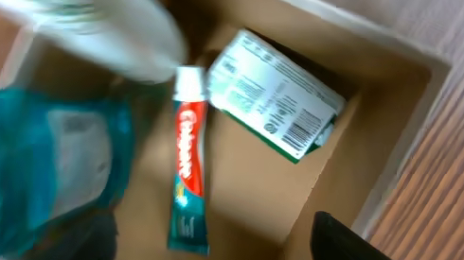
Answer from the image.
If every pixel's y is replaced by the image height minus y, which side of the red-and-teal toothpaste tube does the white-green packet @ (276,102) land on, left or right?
right
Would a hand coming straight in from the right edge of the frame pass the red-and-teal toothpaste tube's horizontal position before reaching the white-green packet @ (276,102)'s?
no
